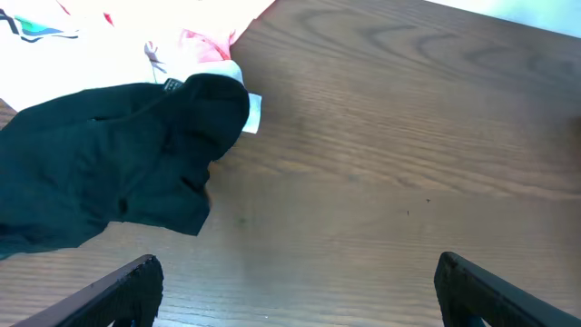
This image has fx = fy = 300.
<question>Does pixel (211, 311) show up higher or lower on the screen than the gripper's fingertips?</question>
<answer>In the camera image, pixel (211, 311) appears lower than the gripper's fingertips.</answer>
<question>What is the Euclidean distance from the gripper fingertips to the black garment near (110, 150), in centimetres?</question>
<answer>I'd put it at 27.4 centimetres.</answer>
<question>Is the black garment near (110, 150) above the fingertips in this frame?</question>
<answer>Yes.</answer>
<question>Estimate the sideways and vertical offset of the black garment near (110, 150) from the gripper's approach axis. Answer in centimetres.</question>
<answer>Move 18.3 centimetres left and 4.5 centimetres down.</answer>
